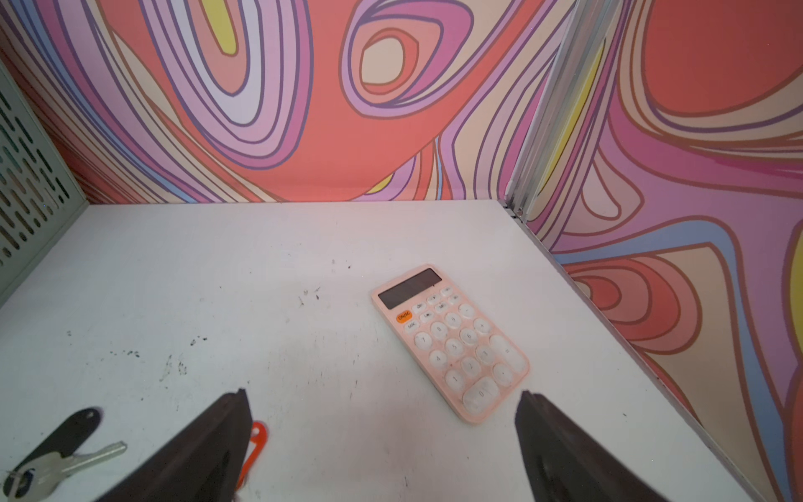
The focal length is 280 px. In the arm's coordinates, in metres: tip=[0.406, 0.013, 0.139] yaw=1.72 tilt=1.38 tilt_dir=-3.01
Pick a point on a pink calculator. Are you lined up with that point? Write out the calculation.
Pink calculator: pixel (451, 343)
Going straight down, the gripper lands: below the image
Offset right in the image: about 0.068 m
Offset up in the image: about 0.114 m
Image right, in the arm's axes = (cos(yaw), sin(yaw)) = (cos(1.72), sin(1.72)) = (-0.149, 0.989)
Image up, in the arm's axes = (-sin(yaw), cos(yaw)) = (-0.989, -0.149)
Move = offset right * image right + offset up * image up = 0.068 * (-0.149, 0.989) + 0.114 * (-0.989, -0.149) = (-0.123, 0.050) m
Goal = tip + move = (0.406, 0.013) + (-0.123, 0.050) = (0.283, 0.063) m
Distance to move = sqrt((-0.123)^2 + 0.050^2) = 0.133 m
Lined up (within 0.02 m)? 0.133 >= 0.02, so no
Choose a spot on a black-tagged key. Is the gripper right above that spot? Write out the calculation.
Black-tagged key: pixel (64, 438)
Going straight down, the gripper lands: below the image
Offset right in the image: about -0.210 m
Offset up in the image: about 0.032 m
Image right, in the arm's axes = (cos(yaw), sin(yaw)) = (cos(1.72), sin(1.72)) = (-0.149, 0.989)
Image up, in the arm's axes = (-sin(yaw), cos(yaw)) = (-0.989, -0.149)
Move = offset right * image right + offset up * image up = -0.210 * (-0.149, 0.989) + 0.032 * (-0.989, -0.149) = (0.000, -0.212) m
Goal = tip + move = (0.406, 0.013) + (0.000, -0.212) = (0.406, -0.199) m
Distance to move = sqrt(0.000^2 + (-0.212)^2) = 0.212 m
Lined up (within 0.02 m)? 0.212 >= 0.02, so no
